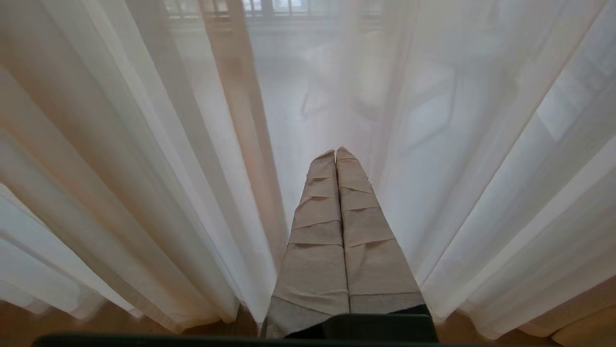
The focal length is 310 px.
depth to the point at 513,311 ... 91.1 cm
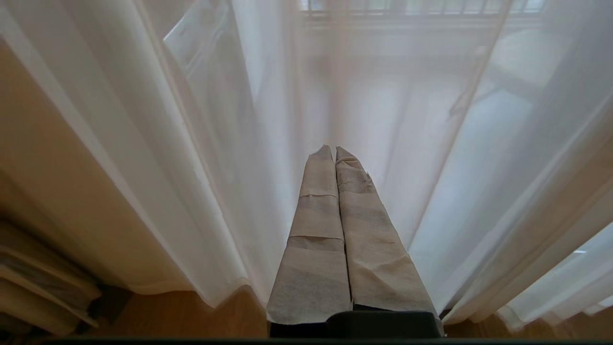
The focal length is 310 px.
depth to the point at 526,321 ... 103.1 cm
